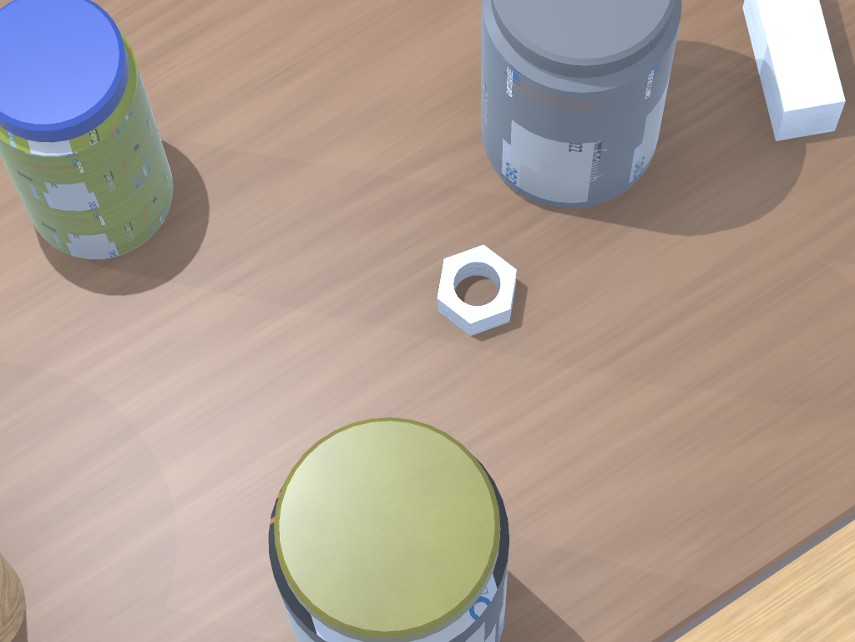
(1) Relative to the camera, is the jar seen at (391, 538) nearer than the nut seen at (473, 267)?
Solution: yes
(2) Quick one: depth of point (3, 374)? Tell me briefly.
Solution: Roughly 102.6 cm from the viewpoint.
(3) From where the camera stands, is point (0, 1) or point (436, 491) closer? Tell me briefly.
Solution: Closer: point (436, 491)
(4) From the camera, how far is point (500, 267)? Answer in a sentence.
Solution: It's about 102.0 cm away.
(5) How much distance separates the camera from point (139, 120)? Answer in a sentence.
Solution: Point (139, 120) sits about 95.0 cm away.
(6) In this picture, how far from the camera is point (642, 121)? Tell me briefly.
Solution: Looks like 97.7 cm.
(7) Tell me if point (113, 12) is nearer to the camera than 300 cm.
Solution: yes
